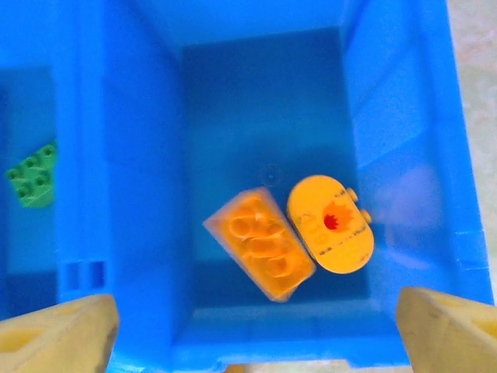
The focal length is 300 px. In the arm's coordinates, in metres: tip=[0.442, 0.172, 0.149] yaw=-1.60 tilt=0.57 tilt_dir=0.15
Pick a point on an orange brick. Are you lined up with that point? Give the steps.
Orange brick: pixel (260, 243)
Where the gripper would land: (272, 268)
Gap right in the picture ≈ -0.006 m
Gap up in the picture ≈ 0.015 m
Picture right, in the arm's axes = (cos(yaw), sin(yaw)) = (cos(-1.60), sin(-1.60)) = (-0.029, -1.000)
Picture up, in the arm's axes = (-sin(yaw), cos(yaw)) = (1.000, -0.029)
Move = gap right * picture right + gap up * picture up = -0.006 * (-0.029, -1.000) + 0.015 * (1.000, -0.029) = (0.015, 0.006) m
Goal = tip + move = (0.442, 0.172) + (0.015, 0.006) = (0.457, 0.178) m
Length of the move = sqrt(0.015^2 + 0.006^2) = 0.016 m
Lined up (within 0.02 m)? 0.016 < 0.02, so yes
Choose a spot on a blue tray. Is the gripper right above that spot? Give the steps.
Blue tray: pixel (125, 155)
Where the gripper would land: (272, 268)
Gap right in the picture ≈ -0.064 m
Gap up in the picture ≈ 0.059 m
Picture right, in the arm's axes = (cos(yaw), sin(yaw)) = (cos(-1.60), sin(-1.60)) = (-0.029, -1.000)
Picture up, in the arm's axes = (-sin(yaw), cos(yaw)) = (1.000, -0.029)
Move = gap right * picture right + gap up * picture up = -0.064 * (-0.029, -1.000) + 0.059 * (1.000, -0.029) = (0.061, 0.062) m
Goal = tip + move = (0.442, 0.172) + (0.061, 0.062) = (0.503, 0.234) m
Length of the move = sqrt(0.061^2 + 0.062^2) = 0.087 m
Lined up (within 0.02 m)? 0.087 >= 0.02, so no
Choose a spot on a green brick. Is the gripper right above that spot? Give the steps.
Green brick: pixel (35, 177)
Where the gripper would land: (272, 268)
Gap right in the picture ≈ -0.174 m
Gap up in the picture ≈ 0.064 m
Picture right, in the arm's axes = (cos(yaw), sin(yaw)) = (cos(-1.60), sin(-1.60)) = (-0.029, -1.000)
Picture up, in the arm's axes = (-sin(yaw), cos(yaw)) = (1.000, -0.029)
Move = gap right * picture right + gap up * picture up = -0.174 * (-0.029, -1.000) + 0.064 * (1.000, -0.029) = (0.069, 0.172) m
Goal = tip + move = (0.442, 0.172) + (0.069, 0.172) = (0.511, 0.344) m
Length of the move = sqrt(0.069^2 + 0.172^2) = 0.185 m
Lined up (within 0.02 m)? 0.185 >= 0.02, so no
